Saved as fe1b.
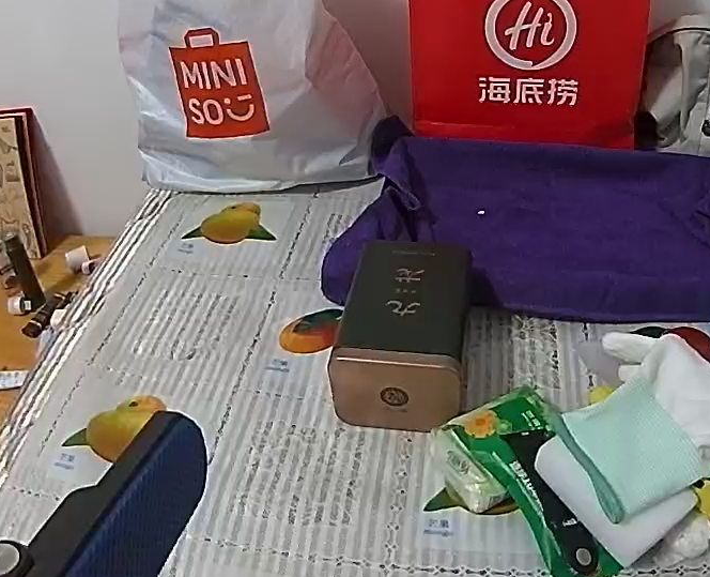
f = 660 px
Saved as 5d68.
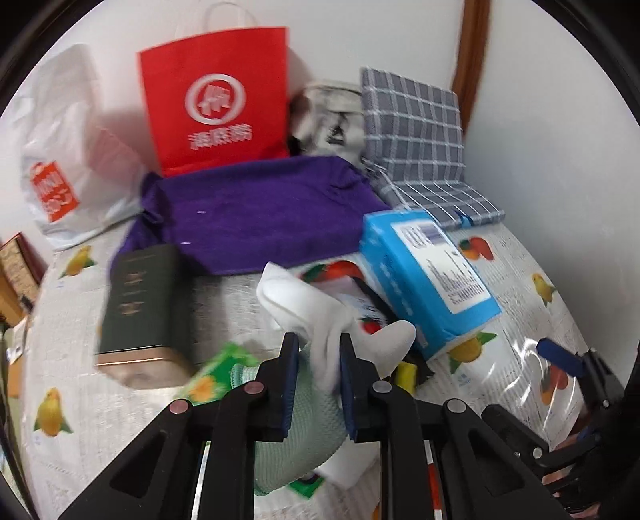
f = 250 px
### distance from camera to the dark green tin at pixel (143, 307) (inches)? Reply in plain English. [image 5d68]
The dark green tin at pixel (143, 307) sits about 6.3 inches away.

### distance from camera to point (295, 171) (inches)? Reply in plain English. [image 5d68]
It's roughly 15.6 inches from the lens.

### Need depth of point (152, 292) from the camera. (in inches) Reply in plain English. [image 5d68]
Its depth is about 6.7 inches.

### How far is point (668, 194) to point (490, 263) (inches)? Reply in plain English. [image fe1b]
I'd say 8.4 inches.

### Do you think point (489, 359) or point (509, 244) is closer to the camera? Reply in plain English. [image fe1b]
Point (489, 359), I think.

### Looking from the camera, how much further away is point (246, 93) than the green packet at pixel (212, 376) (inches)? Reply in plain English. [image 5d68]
Around 4.6 inches, I think.

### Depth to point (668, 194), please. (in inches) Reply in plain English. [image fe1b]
It's 23.0 inches away.

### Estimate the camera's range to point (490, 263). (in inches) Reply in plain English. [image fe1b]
Its depth is about 20.9 inches.

